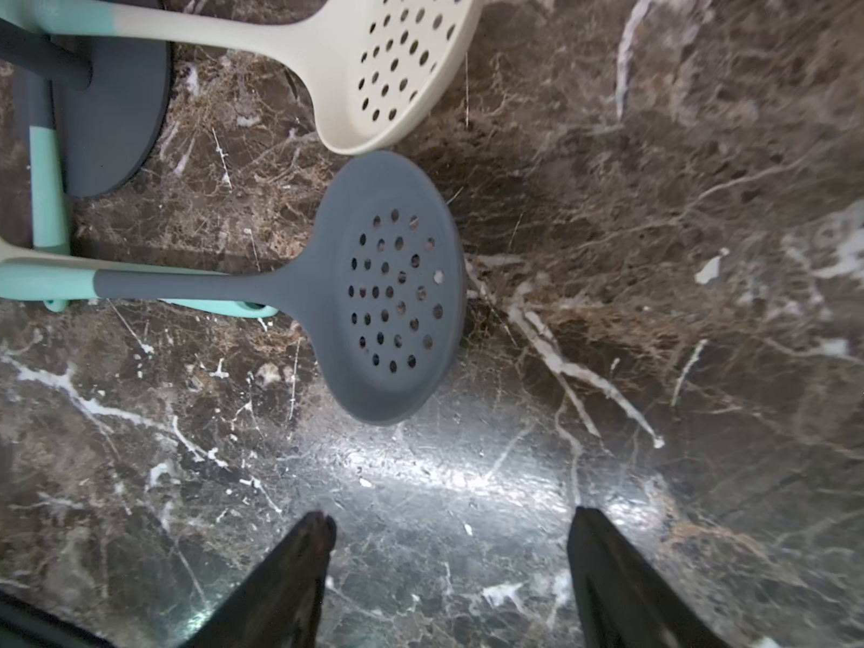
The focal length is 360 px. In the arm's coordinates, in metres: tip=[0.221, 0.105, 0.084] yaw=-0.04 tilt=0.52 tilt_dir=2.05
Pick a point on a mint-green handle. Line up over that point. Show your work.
Mint-green handle: pixel (23, 282)
Where the gripper would land: (498, 437)
Gap right in the picture: about -0.270 m
Gap up in the picture: about 0.067 m
Picture right, in the arm's axes = (cos(yaw), sin(yaw)) = (cos(-0.04), sin(-0.04)) = (0.999, -0.040)
Picture up, in the arm's axes = (-sin(yaw), cos(yaw)) = (0.040, 0.999)
Move = gap right * picture right + gap up * picture up = -0.270 * (0.999, -0.040) + 0.067 * (0.040, 0.999) = (-0.267, 0.078) m
Target = tip + move = (0.221, 0.105) + (-0.267, 0.078) = (-0.046, 0.183) m
Length of the move = sqrt((-0.267)^2 + 0.078^2) = 0.278 m
Lined up before the move (within 0.02 m)? 0.278 >= 0.02, so no
